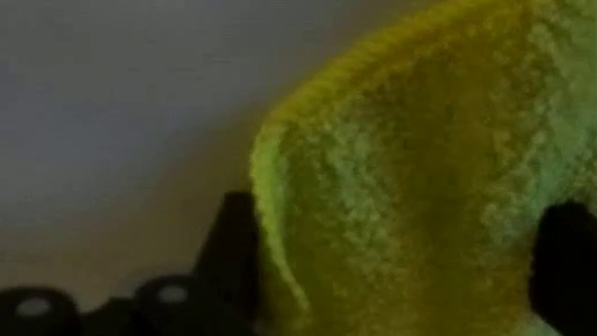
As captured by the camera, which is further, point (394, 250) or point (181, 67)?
point (394, 250)

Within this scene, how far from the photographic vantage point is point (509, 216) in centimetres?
16.5

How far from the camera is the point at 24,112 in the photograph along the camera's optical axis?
6.16 inches

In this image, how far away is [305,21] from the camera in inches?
5.87

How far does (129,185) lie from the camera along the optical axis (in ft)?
0.548

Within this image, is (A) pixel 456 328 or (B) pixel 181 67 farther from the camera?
(A) pixel 456 328

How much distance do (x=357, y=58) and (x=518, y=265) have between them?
5.5cm

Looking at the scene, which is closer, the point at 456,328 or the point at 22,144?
the point at 22,144

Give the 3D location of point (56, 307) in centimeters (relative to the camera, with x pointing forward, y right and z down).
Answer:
(11.6, -3.3, 1.9)

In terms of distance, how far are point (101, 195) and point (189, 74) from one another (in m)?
0.033

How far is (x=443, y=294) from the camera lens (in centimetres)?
17.8

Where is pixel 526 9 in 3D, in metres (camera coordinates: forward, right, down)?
(0.144, 0.038, -0.027)

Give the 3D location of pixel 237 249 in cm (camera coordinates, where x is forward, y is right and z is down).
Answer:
(15.2, -1.1, 1.4)

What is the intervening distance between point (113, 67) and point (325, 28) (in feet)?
0.128

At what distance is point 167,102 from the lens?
0.515 ft

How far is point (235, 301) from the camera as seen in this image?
0.471 feet

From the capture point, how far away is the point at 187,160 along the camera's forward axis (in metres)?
0.164

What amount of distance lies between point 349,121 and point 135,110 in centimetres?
4.0

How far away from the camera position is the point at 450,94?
6.08 inches

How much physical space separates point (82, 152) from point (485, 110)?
0.076m

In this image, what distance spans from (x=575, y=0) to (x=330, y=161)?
0.051 m
